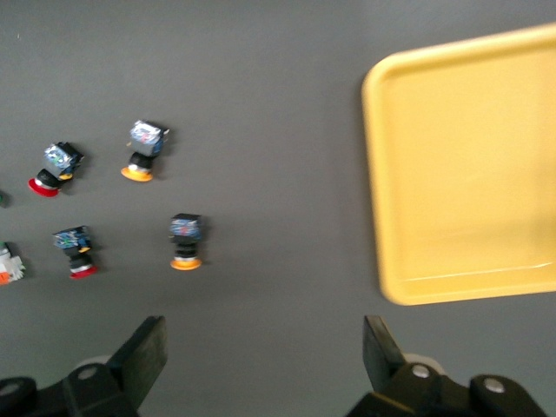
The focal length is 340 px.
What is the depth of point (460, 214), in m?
0.462
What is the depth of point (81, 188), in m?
0.508
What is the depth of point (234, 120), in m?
0.456
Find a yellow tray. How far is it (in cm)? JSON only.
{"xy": [460, 113], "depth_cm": 42.3}
